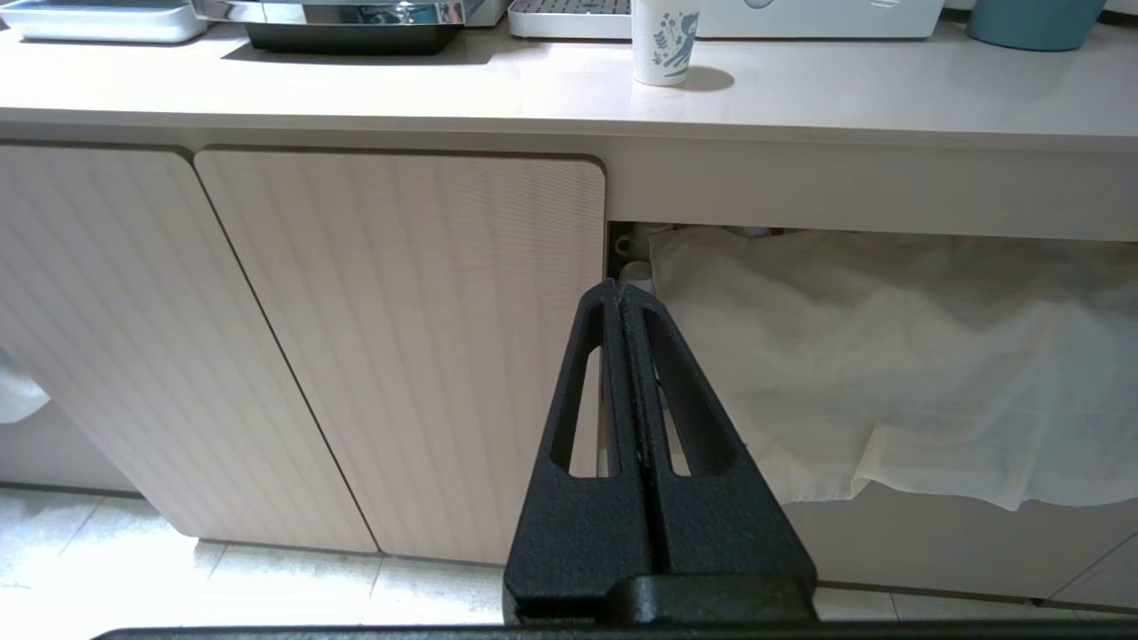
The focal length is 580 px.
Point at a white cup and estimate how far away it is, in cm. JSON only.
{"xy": [658, 34], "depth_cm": 53.2}
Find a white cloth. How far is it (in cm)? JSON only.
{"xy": [918, 358], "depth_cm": 78.2}
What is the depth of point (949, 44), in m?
0.665
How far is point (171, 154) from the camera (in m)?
0.563
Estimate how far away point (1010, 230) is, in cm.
55.1
